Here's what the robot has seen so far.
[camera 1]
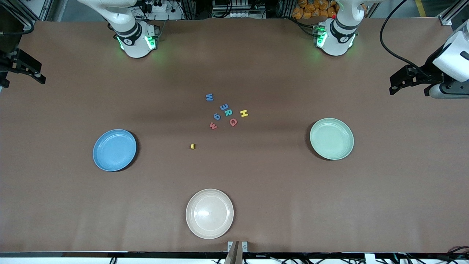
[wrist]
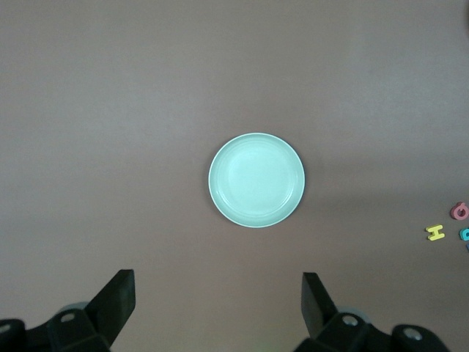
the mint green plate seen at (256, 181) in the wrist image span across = 7.9in
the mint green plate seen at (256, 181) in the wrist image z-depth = 24.1in
